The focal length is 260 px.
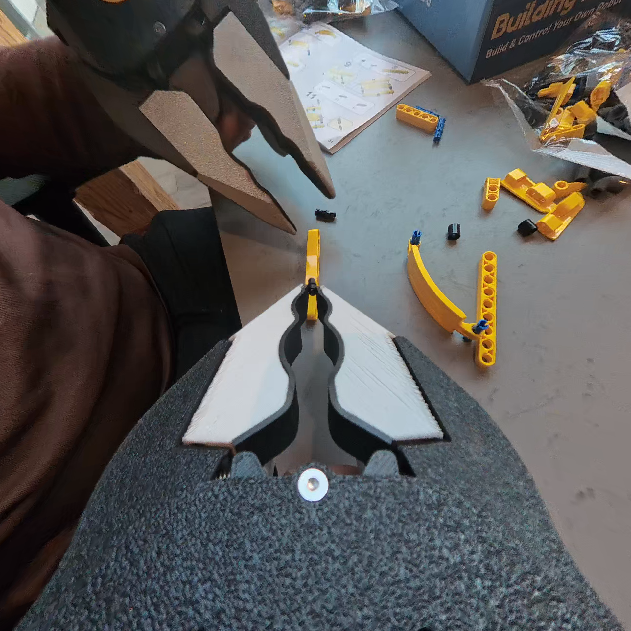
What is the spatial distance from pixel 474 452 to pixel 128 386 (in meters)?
0.272

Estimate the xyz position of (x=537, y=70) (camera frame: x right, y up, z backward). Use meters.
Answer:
(0.187, 0.206, -0.223)

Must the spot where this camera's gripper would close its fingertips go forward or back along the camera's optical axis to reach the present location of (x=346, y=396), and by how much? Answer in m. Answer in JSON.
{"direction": "back", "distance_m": 0.078}

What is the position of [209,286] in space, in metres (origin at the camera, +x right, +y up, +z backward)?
(-0.138, 0.037, -0.345)

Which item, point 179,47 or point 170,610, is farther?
point 179,47

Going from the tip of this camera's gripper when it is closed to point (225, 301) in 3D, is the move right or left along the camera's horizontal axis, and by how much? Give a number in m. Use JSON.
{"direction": "left", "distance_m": 0.117}

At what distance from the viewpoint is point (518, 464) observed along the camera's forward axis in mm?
60

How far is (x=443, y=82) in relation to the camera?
0.239m

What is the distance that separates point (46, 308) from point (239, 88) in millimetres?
210

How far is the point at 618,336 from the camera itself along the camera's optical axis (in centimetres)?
14.0

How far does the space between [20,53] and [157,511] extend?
1.222 ft

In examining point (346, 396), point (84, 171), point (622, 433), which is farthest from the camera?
point (84, 171)

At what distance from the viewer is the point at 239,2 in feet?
0.446

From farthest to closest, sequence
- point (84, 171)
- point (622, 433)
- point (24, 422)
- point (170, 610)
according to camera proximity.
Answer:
point (84, 171)
point (24, 422)
point (622, 433)
point (170, 610)

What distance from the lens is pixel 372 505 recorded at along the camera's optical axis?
49 millimetres

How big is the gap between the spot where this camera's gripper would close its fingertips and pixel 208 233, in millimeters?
288

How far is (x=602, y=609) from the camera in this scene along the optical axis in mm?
41

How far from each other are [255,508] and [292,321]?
66 mm

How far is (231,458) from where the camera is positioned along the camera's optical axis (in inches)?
2.41

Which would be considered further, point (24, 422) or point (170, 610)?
point (24, 422)

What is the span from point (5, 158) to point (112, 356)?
0.238 m

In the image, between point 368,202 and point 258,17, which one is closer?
point 258,17

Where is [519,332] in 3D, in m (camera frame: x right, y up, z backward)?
(0.115, -0.010, -0.150)

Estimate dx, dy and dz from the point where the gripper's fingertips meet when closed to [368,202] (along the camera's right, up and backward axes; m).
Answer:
(0.042, 0.073, -0.052)

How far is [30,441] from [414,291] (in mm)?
280

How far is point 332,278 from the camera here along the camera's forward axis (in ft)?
0.610

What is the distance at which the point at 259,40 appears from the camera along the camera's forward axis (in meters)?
0.140
